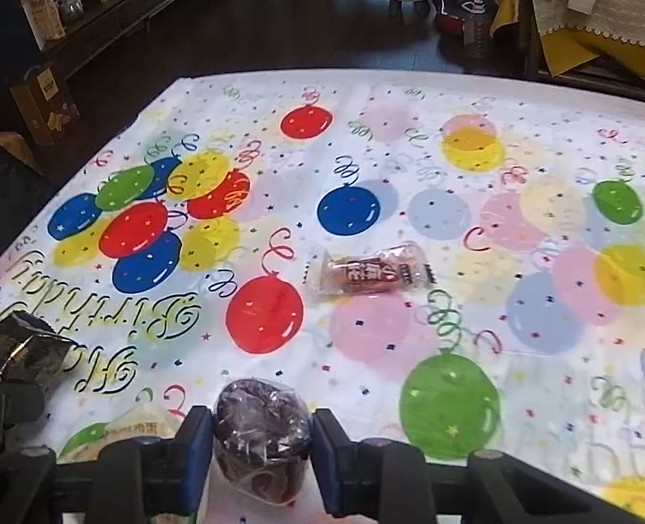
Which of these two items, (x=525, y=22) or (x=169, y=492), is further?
(x=525, y=22)

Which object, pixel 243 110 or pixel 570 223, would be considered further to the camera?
pixel 243 110

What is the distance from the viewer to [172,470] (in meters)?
0.090

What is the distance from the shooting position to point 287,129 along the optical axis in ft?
1.240

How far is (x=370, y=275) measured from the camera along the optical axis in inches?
10.12

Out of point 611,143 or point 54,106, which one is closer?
point 611,143

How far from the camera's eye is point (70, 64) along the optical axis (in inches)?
81.09

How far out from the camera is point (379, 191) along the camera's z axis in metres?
0.316

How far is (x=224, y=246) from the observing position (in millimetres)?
295

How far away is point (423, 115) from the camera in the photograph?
0.377 metres

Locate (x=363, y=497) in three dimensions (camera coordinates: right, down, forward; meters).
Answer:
(0.009, 0.046, 0.093)

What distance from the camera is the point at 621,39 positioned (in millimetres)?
1449

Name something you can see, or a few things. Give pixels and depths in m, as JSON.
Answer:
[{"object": "small reddish-brown wrapped snack", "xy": [374, 271], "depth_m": 0.258}]

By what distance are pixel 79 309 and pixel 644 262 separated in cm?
33.0

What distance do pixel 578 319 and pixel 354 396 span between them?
12.1 cm

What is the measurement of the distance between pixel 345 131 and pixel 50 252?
225 millimetres

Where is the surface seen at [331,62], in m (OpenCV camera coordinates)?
(0.054, -0.869, 2.116)

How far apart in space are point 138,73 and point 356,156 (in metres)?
2.319
